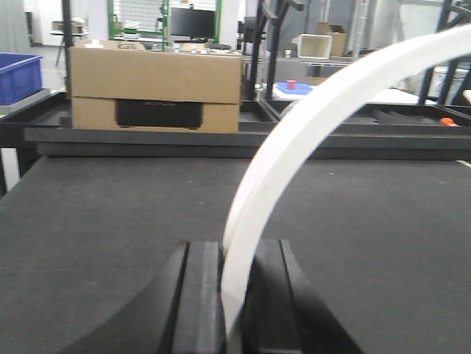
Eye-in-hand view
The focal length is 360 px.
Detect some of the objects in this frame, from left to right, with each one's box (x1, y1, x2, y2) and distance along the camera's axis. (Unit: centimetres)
- blue plastic crate: [0, 52, 42, 105]; 158.8 cm
- cardboard box: [71, 41, 241, 132]; 98.5 cm

